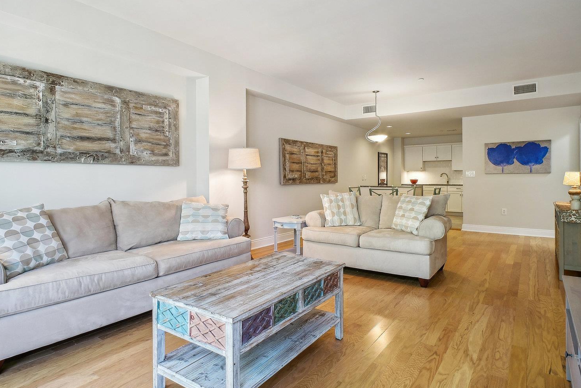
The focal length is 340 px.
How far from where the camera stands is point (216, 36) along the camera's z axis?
11.7 feet

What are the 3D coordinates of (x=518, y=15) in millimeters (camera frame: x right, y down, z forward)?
(2063, -1617, 3005)

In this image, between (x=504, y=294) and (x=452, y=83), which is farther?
(x=452, y=83)

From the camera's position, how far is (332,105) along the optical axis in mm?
6432

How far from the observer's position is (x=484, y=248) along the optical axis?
4.99m

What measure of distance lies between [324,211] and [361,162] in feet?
14.1

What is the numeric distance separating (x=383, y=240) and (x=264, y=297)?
214 centimetres

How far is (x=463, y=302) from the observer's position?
2904mm

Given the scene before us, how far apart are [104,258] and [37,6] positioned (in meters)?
2.02

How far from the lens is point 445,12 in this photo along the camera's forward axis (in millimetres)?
2973

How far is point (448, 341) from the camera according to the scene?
88.0 inches

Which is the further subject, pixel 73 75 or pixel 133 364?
pixel 73 75

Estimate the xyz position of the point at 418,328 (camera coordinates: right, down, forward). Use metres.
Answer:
(0.92, 0.96, 2.44)

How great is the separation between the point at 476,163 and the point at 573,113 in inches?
65.6

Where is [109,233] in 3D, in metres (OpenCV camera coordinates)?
(-1.53, 0.33, 2.96)

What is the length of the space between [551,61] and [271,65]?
11.6 ft

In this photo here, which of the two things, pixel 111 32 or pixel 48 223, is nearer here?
pixel 48 223

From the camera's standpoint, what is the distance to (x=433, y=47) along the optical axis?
3754 millimetres

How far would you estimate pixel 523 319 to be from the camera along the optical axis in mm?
2548

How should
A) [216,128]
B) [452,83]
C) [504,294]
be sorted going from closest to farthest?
[504,294]
[216,128]
[452,83]

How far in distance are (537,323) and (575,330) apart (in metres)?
1.49

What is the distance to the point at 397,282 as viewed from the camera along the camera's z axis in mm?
3549

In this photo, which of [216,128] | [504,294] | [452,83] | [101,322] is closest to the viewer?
[101,322]
